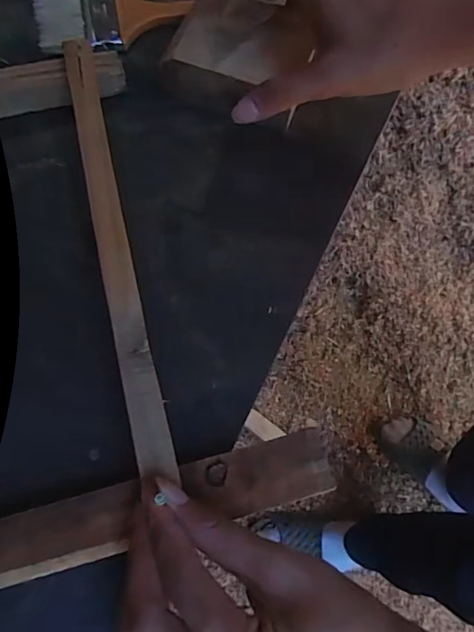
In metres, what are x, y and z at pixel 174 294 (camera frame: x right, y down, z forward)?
(-0.042, -0.014, 0.329)

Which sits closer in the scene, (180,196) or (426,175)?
(180,196)

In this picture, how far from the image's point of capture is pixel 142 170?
1.201 ft

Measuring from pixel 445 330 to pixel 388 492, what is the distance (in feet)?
1.19

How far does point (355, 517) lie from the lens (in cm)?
96.6

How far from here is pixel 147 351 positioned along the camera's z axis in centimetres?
27.8

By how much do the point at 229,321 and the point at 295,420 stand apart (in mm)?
762

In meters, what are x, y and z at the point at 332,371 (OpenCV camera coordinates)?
(0.208, 0.121, 1.070)

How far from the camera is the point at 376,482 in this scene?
1.00 metres

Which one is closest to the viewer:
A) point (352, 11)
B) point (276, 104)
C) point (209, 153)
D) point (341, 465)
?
point (352, 11)

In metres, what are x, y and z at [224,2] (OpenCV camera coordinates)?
(-0.010, -0.247, 0.385)

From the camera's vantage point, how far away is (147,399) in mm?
268

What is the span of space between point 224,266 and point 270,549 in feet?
0.60

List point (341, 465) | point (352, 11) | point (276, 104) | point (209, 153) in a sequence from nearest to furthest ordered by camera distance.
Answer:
point (352, 11) < point (276, 104) < point (209, 153) < point (341, 465)

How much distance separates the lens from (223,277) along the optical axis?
1.099 ft

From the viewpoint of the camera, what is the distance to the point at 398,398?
1059 millimetres

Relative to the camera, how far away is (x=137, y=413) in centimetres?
26.6

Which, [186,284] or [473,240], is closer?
[186,284]

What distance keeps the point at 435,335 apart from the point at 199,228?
844mm

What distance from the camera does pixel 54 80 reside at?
368 mm

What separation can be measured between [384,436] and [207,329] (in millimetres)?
804

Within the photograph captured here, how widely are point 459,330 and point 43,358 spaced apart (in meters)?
0.95
